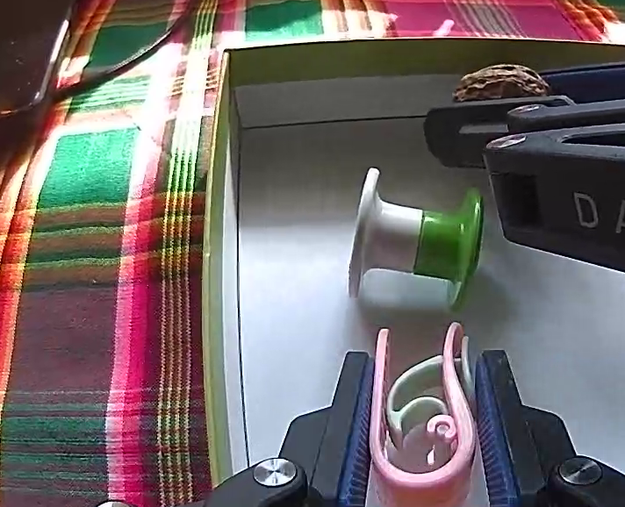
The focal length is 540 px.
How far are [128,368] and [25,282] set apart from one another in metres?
0.052

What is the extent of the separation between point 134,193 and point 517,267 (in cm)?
12.8

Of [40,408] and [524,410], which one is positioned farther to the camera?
[40,408]

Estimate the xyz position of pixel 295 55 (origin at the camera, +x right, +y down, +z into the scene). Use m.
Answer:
(-0.007, -0.062, 0.165)

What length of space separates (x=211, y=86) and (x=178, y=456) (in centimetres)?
14.0

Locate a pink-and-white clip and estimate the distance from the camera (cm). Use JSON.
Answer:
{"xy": [424, 438], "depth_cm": 11.5}

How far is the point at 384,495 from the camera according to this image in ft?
0.352

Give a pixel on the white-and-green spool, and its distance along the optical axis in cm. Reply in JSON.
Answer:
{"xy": [415, 240], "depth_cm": 12.9}

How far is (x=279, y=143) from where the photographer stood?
0.604ft

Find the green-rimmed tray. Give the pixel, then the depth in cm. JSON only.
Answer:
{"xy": [215, 249], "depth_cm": 12.9}

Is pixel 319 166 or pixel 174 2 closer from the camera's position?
pixel 319 166

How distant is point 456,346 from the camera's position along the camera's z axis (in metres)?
0.122

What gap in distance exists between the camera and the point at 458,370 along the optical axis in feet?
0.386

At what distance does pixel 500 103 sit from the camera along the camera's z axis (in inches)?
5.08

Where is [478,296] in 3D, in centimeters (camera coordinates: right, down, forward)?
(4.7, 1.3, 15.0)

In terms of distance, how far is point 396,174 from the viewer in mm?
176

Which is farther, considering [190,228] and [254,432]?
[190,228]

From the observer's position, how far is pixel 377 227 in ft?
0.420

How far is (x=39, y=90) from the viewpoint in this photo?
0.637 ft

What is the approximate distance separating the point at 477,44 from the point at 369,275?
3.34 inches
